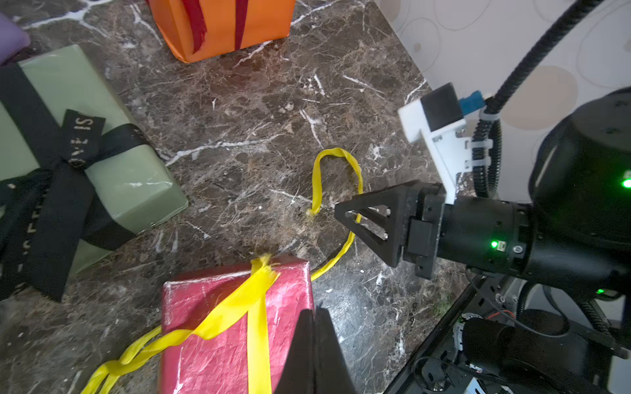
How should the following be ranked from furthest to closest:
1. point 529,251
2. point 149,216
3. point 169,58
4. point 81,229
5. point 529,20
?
point 529,20 → point 169,58 → point 149,216 → point 81,229 → point 529,251

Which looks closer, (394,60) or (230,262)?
(230,262)

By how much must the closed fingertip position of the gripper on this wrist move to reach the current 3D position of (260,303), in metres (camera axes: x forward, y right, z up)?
(0.104, -0.047, -0.040)

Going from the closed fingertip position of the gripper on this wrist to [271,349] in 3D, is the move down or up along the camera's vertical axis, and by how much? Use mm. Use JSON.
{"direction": "down", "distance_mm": 78}

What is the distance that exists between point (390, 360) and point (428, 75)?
21.65 inches

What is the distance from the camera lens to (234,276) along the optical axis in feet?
0.666

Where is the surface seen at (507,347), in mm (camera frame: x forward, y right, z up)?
(269, 238, -172)

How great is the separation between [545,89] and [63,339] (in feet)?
2.408

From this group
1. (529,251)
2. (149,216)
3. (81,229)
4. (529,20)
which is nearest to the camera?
(529,251)

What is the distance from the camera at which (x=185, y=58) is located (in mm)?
306

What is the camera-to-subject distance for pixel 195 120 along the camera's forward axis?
0.987ft

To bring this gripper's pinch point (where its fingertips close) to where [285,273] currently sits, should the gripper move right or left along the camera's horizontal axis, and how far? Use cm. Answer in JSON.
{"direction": "left", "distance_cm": 2.7}

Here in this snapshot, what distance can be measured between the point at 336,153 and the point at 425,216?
0.202 meters

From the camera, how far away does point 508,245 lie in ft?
0.535

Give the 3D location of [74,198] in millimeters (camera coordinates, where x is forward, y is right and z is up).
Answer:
(176, -190, -1)

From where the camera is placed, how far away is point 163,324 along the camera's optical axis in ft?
0.591

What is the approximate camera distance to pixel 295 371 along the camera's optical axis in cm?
6.3

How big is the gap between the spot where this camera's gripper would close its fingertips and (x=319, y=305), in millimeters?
217

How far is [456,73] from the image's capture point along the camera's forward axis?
0.472 metres

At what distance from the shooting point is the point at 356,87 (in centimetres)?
40.1

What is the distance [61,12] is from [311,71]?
0.335 metres

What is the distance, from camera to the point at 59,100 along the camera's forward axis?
20.2cm

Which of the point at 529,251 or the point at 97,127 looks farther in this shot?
the point at 97,127

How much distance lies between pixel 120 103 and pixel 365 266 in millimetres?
350

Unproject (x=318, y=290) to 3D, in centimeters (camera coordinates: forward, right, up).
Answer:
(29.8, 0.8, -11.9)

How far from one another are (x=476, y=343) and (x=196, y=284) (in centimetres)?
36.5

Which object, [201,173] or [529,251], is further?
[201,173]
